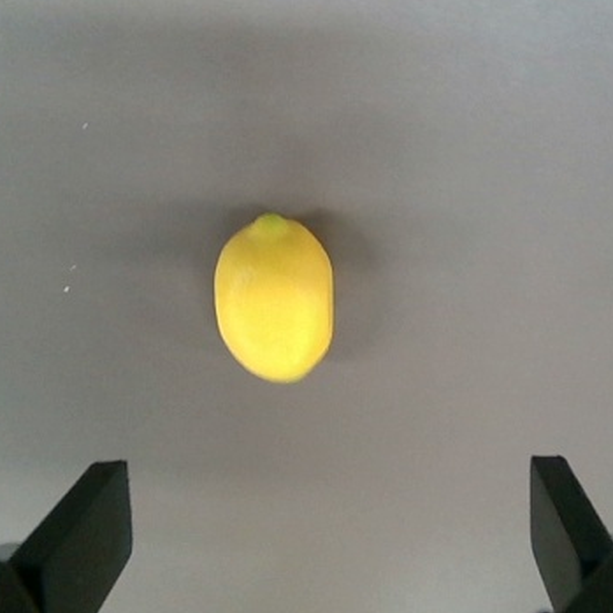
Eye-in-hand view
Input: how do i move the hand so it points straight at the lemon at pixel [274, 267], left/right and up/down
(A) left 3.6 centimeters and up 1.9 centimeters (B) right 3.6 centimeters and up 1.9 centimeters
Output: (A) left 3.6 centimeters and up 1.9 centimeters
Input: how far forward along the approach axis is the lemon at pixel [274, 267] relative to the finger tips
(A) 63.1 centimeters (B) 32.6 centimeters (C) 122.1 centimeters (D) 16.8 centimeters
Output: (D) 16.8 centimeters
